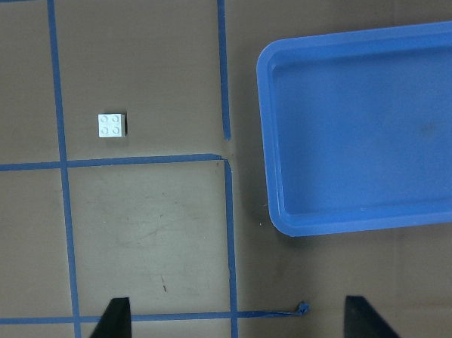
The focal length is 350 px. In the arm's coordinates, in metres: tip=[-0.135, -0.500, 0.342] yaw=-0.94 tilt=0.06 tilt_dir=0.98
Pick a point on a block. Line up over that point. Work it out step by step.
Block: pixel (112, 124)
Going straight down, the gripper lands at: (227, 200)
Offset right in the picture ≈ -0.161 m
Offset up in the picture ≈ 0.113 m
Picture right, in the arm's axes = (cos(yaw), sin(yaw)) = (cos(-0.94), sin(-0.94)) = (0.590, -0.808)
Picture up, in the arm's axes = (-sin(yaw), cos(yaw)) = (0.808, 0.590)
Move = offset right × picture right + offset up × picture up = -0.161 × (0.590, -0.808) + 0.113 × (0.808, 0.590) = (-0.004, 0.197) m
New position = tip + move = (-0.135, -0.500) + (-0.004, 0.197) = (-0.139, -0.303) m
Distance to move = √((-0.004)² + 0.197²) = 0.197 m
Lined up to begin with (within 0.02 m)? 0.197 ≥ 0.02, so no
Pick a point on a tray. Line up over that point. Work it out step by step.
Tray: pixel (357, 102)
Going straight down, the gripper lands at: (227, 200)
Offset right in the picture ≈ 0.184 m
Offset up in the picture ≈ 0.137 m
Picture right, in the arm's axes = (cos(yaw), sin(yaw)) = (cos(-0.94), sin(-0.94)) = (0.590, -0.808)
Picture up, in the arm's axes = (-sin(yaw), cos(yaw)) = (0.808, 0.590)
Move = offset right × picture right + offset up × picture up = 0.184 × (0.590, -0.808) + 0.137 × (0.808, 0.590) = (0.219, -0.068) m
New position = tip + move = (-0.135, -0.500) + (0.219, -0.068) = (0.084, -0.568) m
Distance to move = √(0.219² + (-0.068)²) = 0.229 m
Lined up to begin with (within 0.02 m)? 0.229 ≥ 0.02, so no
